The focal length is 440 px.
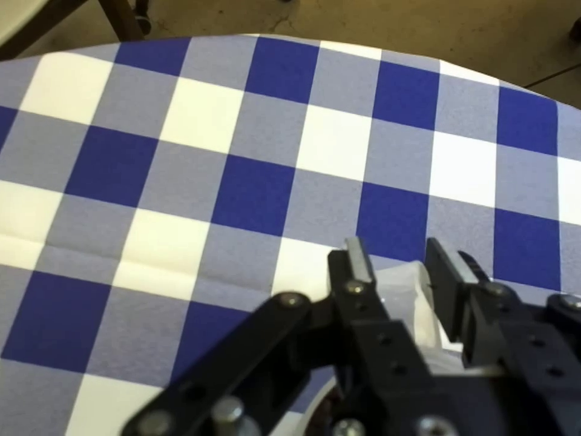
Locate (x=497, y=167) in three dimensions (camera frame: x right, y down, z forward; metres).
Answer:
(0.129, -0.032, 0.270)

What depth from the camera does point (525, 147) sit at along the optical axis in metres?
0.276

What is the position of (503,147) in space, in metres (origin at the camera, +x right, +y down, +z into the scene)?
(0.135, -0.045, 0.275)

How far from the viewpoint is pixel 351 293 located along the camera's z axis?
0.410 ft

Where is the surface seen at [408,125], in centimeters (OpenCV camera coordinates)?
(7.5, -5.9, 27.7)

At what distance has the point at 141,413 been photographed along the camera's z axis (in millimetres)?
86

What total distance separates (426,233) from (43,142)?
226 mm

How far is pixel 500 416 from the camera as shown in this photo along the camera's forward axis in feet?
0.274

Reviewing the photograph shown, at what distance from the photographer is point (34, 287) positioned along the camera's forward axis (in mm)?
235

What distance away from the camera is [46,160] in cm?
25.9

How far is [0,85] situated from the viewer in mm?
273

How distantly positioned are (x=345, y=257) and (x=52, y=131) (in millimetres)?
202

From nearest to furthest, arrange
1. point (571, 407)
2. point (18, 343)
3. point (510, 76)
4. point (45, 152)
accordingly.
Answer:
point (571, 407) < point (18, 343) < point (45, 152) < point (510, 76)

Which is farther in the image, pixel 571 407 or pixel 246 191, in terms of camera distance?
pixel 246 191

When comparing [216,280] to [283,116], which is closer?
[216,280]

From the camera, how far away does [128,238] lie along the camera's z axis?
24.6 cm

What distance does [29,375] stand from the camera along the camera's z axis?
0.221m

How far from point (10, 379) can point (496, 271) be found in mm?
258

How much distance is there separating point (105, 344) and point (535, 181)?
26.3 cm

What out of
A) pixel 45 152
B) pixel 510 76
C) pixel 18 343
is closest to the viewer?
pixel 18 343

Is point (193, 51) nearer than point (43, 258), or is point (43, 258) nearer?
point (43, 258)

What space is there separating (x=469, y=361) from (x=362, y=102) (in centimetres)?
19.4

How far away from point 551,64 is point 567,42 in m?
0.103
